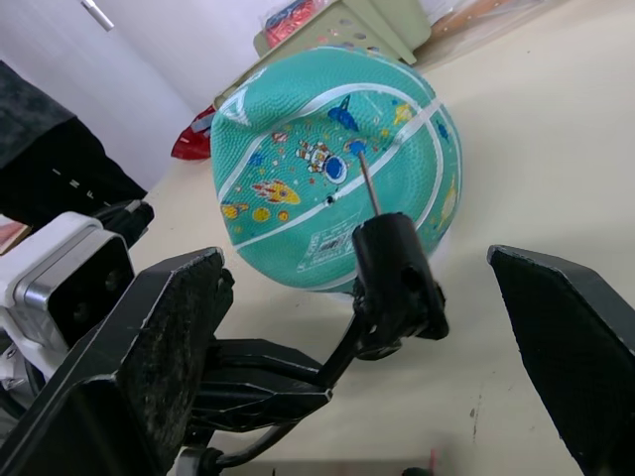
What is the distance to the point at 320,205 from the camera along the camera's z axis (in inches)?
9.67

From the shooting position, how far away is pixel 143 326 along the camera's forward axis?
6.3cm

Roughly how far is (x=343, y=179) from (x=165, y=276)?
0.17m

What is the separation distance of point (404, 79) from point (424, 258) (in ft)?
0.49

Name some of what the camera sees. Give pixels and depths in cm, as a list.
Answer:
- black fitting [397,282]: 9.5 cm

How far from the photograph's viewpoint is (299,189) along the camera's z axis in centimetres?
25.4

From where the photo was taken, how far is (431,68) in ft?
1.52

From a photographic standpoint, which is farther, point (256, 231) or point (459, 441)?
point (256, 231)

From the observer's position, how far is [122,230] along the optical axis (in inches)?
7.44

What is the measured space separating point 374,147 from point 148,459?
0.598 ft

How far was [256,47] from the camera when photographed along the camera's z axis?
0.72 meters

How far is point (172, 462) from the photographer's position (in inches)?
2.72

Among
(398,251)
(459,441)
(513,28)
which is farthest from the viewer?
(513,28)

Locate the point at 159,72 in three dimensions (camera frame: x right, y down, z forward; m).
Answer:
(-0.404, -0.417, 0.992)

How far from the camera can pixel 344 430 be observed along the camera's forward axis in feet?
0.72

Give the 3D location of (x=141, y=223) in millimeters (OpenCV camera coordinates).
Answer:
(-91, -6, 202)

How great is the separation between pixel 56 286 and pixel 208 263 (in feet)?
0.29

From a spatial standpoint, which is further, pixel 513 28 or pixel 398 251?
pixel 513 28
